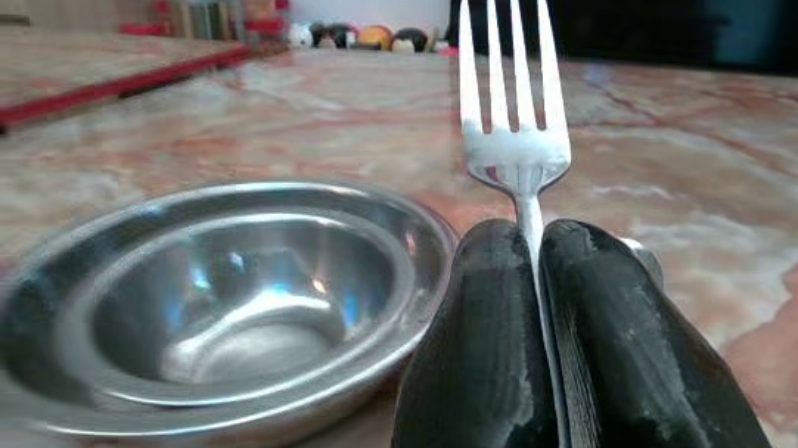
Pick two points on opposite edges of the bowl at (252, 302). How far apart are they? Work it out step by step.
Actual size ~ 12.3 cm
Edges: (55, 342), (413, 271)
Size in the image = sqrt((413 - 55)**2 + (342 - 271)**2) = 365 px
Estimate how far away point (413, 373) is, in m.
0.069
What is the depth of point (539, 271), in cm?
9.5
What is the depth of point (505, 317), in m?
0.069
